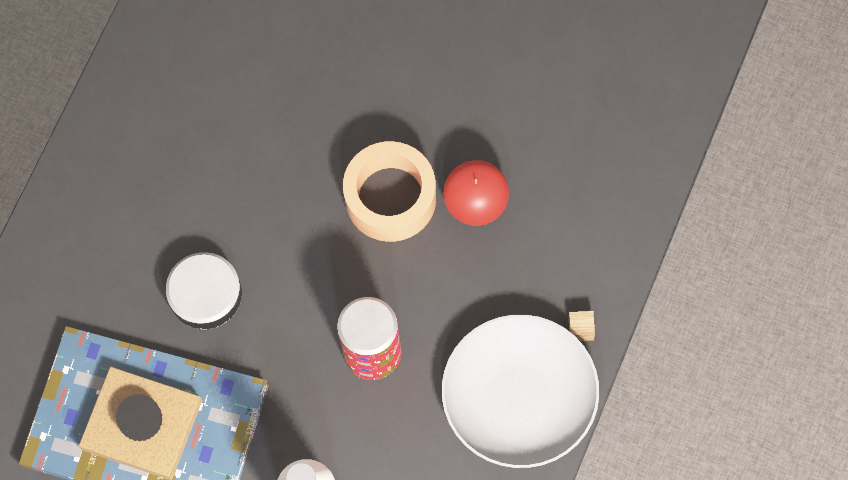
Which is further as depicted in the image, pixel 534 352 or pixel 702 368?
pixel 702 368

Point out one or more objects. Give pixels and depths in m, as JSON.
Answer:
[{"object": "bowl", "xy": [520, 391], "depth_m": 2.413}, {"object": "book", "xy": [81, 389], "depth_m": 2.410}]

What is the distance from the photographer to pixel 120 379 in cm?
238.8

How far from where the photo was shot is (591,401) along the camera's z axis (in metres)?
2.379

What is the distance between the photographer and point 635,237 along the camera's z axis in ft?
8.101

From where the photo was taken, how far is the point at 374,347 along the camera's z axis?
90.98 inches

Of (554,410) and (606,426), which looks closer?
(554,410)

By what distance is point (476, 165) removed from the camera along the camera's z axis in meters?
2.434

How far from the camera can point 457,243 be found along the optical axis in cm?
247.3

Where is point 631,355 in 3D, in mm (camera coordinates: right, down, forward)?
(328, 183, 3345)

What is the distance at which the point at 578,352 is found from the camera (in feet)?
7.862

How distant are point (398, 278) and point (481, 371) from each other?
149mm

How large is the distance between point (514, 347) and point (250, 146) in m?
0.400

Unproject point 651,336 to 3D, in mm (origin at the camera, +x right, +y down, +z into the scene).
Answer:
(361, 153, 3354)

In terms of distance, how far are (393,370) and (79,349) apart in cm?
36.1

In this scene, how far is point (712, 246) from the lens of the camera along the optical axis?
3396 mm

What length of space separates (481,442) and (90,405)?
1.464ft
